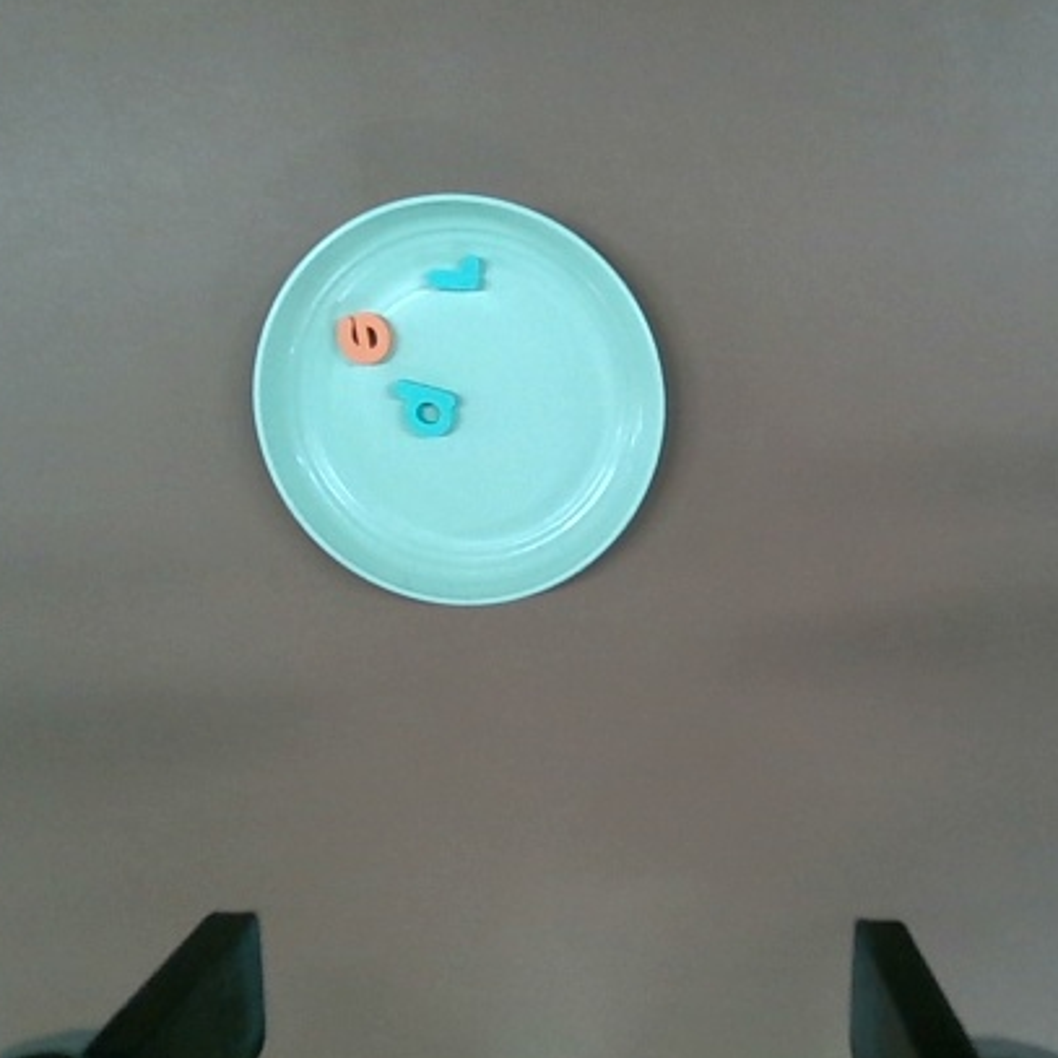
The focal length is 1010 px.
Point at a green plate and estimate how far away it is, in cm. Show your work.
Pixel: (523, 495)
Edge pixels: (253, 400), (666, 400)
Size in pixels = 666 - 253 = 413 px
Physical size ~ 20.0 cm
Depth = focal length * physical size / size in pixels = 1010 * 20.0 / 413 = 48.9 cm
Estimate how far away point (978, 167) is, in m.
0.49
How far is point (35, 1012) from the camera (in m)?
0.61
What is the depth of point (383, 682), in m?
0.56
